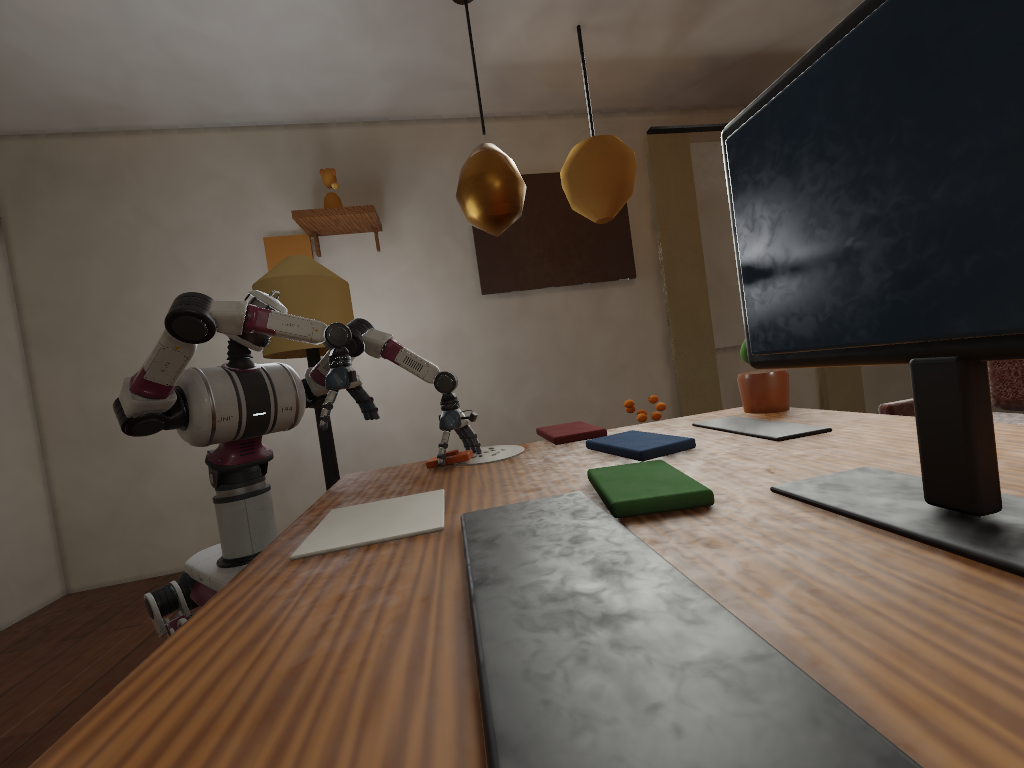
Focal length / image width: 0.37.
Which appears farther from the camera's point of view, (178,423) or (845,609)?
(178,423)

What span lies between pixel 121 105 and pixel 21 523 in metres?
2.63

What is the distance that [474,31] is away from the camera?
2.33 m

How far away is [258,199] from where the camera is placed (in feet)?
9.36

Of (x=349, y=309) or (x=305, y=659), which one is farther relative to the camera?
(x=349, y=309)

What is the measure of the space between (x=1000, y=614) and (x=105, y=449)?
392.9 centimetres

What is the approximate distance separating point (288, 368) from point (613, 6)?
2.63m

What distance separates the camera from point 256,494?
1.32 meters

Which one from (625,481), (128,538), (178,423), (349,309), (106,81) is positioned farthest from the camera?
(128,538)

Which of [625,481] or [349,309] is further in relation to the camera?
[349,309]

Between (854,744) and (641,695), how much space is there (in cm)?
12.2

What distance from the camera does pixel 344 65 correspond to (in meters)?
2.44

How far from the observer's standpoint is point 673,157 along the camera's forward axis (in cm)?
325.0

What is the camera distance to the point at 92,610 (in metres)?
2.38

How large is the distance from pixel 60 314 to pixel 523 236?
3.15 m

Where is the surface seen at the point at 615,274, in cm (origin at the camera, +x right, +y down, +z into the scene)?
(82.0, -86.7, 322.0)

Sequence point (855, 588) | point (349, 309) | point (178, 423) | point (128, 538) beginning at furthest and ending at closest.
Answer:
point (128, 538) → point (349, 309) → point (178, 423) → point (855, 588)

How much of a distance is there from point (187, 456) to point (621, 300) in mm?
3367

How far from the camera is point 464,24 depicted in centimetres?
227.0

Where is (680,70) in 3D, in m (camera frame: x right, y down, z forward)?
(1.199, -2.231, 2.893)

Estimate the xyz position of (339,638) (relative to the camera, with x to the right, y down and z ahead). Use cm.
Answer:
(-18.9, 28.0, 44.7)

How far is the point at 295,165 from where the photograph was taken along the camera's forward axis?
2.89 meters

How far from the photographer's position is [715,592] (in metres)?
0.43
